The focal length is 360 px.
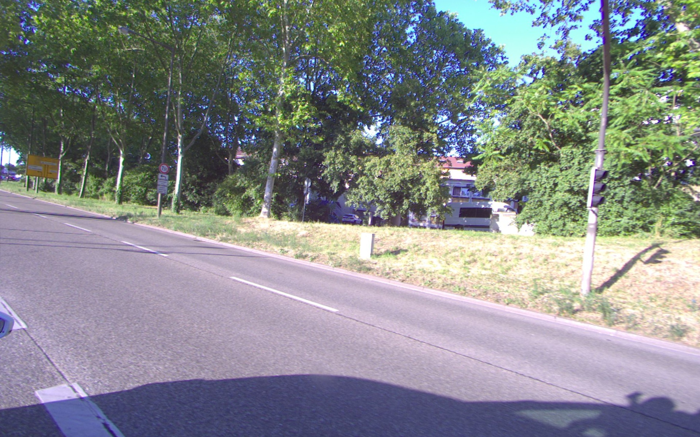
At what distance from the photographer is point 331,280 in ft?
30.3

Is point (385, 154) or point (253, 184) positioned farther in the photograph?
point (253, 184)

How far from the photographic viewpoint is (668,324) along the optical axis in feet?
22.3

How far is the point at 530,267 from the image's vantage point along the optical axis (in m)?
10.8

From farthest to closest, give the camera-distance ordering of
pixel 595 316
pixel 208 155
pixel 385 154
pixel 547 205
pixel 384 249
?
pixel 208 155 → pixel 385 154 → pixel 547 205 → pixel 384 249 → pixel 595 316

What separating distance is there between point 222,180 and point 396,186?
964 inches

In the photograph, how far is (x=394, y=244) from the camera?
553 inches

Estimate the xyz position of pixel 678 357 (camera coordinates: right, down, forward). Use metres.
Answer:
(5.24, 2.00, 5.76)

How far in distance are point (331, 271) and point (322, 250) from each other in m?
2.38

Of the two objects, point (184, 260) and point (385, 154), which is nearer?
point (184, 260)

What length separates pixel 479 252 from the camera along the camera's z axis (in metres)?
12.2

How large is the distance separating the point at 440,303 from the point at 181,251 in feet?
26.4

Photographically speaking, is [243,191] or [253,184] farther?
[243,191]

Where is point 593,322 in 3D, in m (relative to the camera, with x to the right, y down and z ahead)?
(4.77, 1.79, 7.09)

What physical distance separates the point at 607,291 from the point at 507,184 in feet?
53.9

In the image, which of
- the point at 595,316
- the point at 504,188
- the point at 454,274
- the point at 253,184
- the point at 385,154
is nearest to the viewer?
the point at 595,316

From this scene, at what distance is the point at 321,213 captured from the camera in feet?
97.0

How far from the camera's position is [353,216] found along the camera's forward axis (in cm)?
5126

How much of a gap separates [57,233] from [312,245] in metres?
8.38

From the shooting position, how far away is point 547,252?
11.8m

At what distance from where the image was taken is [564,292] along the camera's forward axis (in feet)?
28.8

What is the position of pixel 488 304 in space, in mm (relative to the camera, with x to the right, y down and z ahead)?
(3120, 1676, 8187)

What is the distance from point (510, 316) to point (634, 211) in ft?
36.2
